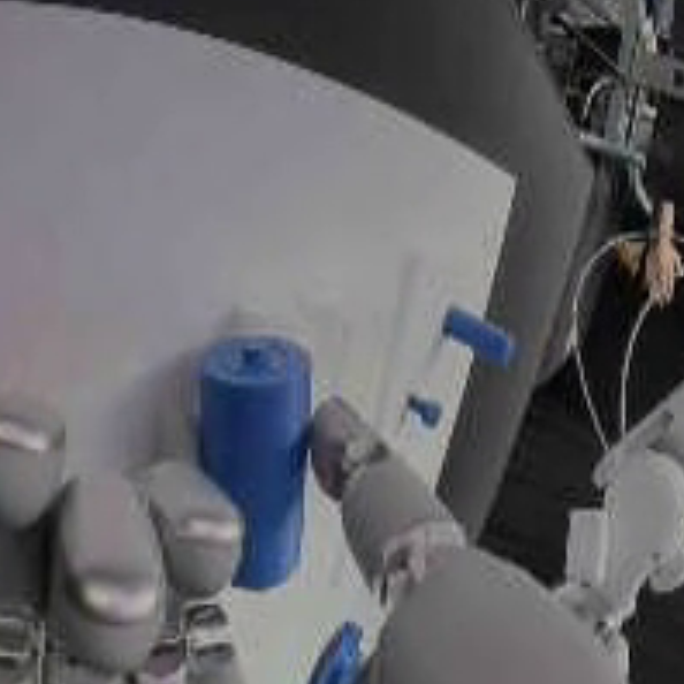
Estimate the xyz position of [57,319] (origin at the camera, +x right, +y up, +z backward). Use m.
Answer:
(-0.072, 0.008, -0.106)

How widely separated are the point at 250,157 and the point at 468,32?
0.163 metres

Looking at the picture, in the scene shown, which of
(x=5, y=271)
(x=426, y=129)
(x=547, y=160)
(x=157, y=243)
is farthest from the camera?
(x=547, y=160)

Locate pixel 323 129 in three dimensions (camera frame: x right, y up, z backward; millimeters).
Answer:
(-6, 64, -172)

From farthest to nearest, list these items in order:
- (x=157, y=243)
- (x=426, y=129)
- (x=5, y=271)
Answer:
(x=426, y=129), (x=157, y=243), (x=5, y=271)

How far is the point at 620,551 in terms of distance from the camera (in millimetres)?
344

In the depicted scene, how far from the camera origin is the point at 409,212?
23.5 cm

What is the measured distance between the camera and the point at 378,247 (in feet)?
0.719

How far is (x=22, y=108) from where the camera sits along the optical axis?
0.088 metres

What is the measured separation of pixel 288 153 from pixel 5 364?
0.105 metres

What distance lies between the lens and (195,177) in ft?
0.435

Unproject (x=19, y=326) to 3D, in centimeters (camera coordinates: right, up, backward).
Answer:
(-7.8, 0.8, -9.8)

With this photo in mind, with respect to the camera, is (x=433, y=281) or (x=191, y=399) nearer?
(x=191, y=399)

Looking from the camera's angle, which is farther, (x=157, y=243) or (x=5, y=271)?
(x=157, y=243)

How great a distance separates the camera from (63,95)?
9.6 cm

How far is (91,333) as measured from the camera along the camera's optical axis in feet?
0.380

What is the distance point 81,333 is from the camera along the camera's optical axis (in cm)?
11.3

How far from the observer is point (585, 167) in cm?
59.5

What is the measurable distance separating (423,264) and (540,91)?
20.9 centimetres

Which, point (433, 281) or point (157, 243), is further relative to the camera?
point (433, 281)

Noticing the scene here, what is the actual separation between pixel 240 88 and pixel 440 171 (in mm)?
142

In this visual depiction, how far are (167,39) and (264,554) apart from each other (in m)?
0.126

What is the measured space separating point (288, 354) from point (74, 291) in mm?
63
